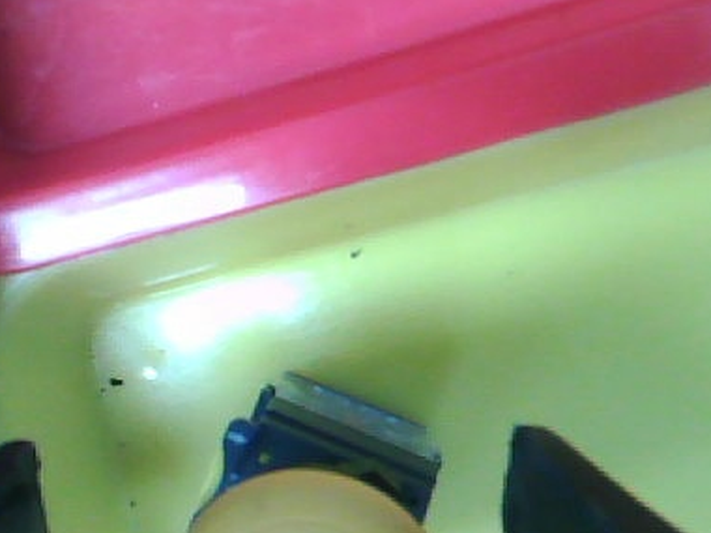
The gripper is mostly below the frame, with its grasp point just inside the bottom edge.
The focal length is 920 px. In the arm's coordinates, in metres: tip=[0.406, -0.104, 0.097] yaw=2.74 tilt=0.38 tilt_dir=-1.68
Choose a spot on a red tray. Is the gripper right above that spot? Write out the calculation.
Red tray: pixel (148, 32)
Where the gripper would land: (298, 493)
Offset right in the picture ≈ -0.036 m
Offset up in the picture ≈ 0.079 m
Picture right, in the arm's axes = (cos(yaw), sin(yaw)) = (cos(2.74), sin(2.74)) = (-0.920, 0.391)
Picture up, in the arm's axes = (-sin(yaw), cos(yaw)) = (-0.391, -0.920)
Move = offset right * picture right + offset up * picture up = -0.036 * (-0.920, 0.391) + 0.079 * (-0.391, -0.920) = (0.002, -0.087) m
Target = tip + move = (0.406, -0.104) + (0.002, -0.087) = (0.408, -0.191) m
Distance to move = sqrt(0.002^2 + (-0.087)^2) = 0.087 m
Lined up (within 0.02 m)? 0.087 >= 0.02, so no
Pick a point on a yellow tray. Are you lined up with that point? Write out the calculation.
Yellow tray: pixel (642, 281)
Where the gripper would land: (298, 493)
Offset right in the picture ≈ 0.064 m
Offset up in the picture ≈ 0.024 m
Picture right, in the arm's axes = (cos(yaw), sin(yaw)) = (cos(2.74), sin(2.74)) = (-0.920, 0.391)
Picture up, in the arm's axes = (-sin(yaw), cos(yaw)) = (-0.391, -0.920)
Move = offset right * picture right + offset up * picture up = 0.064 * (-0.920, 0.391) + 0.024 * (-0.391, -0.920) = (-0.068, 0.003) m
Target = tip + move = (0.406, -0.104) + (-0.068, 0.003) = (0.338, -0.101) m
Distance to move = sqrt((-0.068)^2 + 0.003^2) = 0.068 m
Lined up (within 0.02 m)? 0.068 >= 0.02, so no
